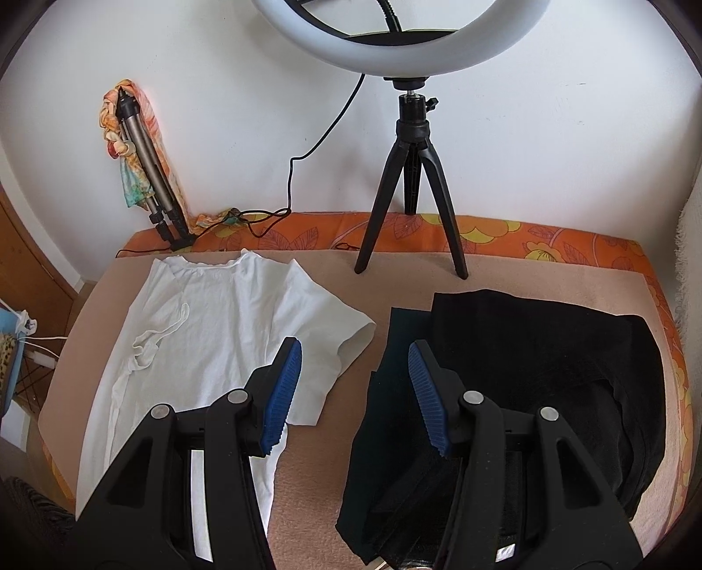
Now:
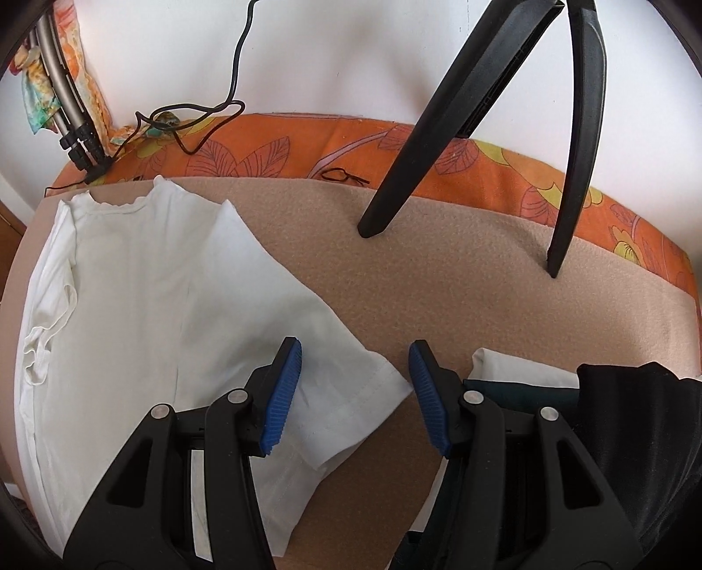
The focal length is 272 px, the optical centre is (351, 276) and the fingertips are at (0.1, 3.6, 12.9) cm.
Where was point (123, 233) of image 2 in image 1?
[221, 281]
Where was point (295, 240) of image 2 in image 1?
[324, 276]
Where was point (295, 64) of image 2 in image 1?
[316, 185]
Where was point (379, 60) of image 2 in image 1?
[360, 179]
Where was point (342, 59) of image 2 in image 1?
[340, 180]
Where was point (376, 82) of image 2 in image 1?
[360, 191]
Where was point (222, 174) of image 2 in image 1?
[282, 248]
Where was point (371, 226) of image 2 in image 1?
[360, 267]
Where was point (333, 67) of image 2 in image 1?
[336, 186]
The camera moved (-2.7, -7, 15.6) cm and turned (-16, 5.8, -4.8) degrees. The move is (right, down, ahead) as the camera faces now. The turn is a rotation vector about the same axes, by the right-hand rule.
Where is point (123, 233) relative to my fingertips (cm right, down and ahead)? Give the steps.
Same point in image 1: (221, 281)
Lens distortion: too large to triangulate
Depth by eye ~ 14.4 cm
Right of the camera ~ -16.7 cm
Down from the camera ~ -3.1 cm
Offset = (right, down, depth) - fingertips = (-16.7, -3.1, 14.4) - (0.1, 3.6, 12.9) = (-16.8, -6.7, 1.5) cm
Between the fingers? no
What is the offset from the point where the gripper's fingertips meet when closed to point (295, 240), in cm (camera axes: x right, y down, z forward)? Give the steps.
Same point in image 1: (324, 276)
Lens distortion: small
Corrected for the turn = (324, 276) rotated by (16, -5.8, 4.8) degrees = (297, 194)
Parallax in y = 194 - 240 = -46 px
Pixels from centre = 194 - 276 = -82 px
Depth = (focal length * move down - pixels from centre * move ahead) / parallax = (272 * (-7) - (-82) * 15.6) / (-46) = (-1904 - (-1279.2)) / (-46) = -624.8 / (-46) = 13.6 cm
Right of the camera ~ -2.9 cm
Down from the camera ~ -1.9 cm
Offset = (right, down, depth) - fingertips = (-2.9, -1.9, 13.6) - (0.1, 3.6, 12.9) = (-3.0, -5.5, 0.7) cm
Between the fingers? no
